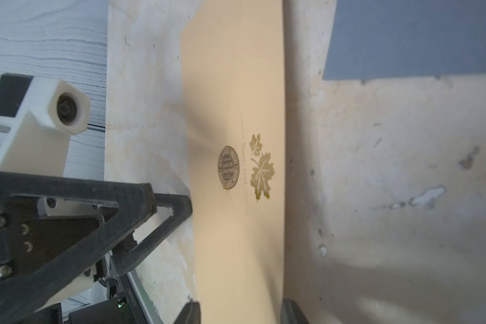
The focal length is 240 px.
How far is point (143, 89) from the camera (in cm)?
25.6
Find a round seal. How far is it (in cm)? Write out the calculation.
Pixel: (228, 160)
Endpoints: (228, 146), (228, 188)
Size in the image = 188 − 146 = 42 px
Real size ≈ 2.2 cm
Depth = focal length × real size / size in the image = 240 × 2.2 / 42 = 12.6 cm
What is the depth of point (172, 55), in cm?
19.7
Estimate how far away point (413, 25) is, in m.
0.071
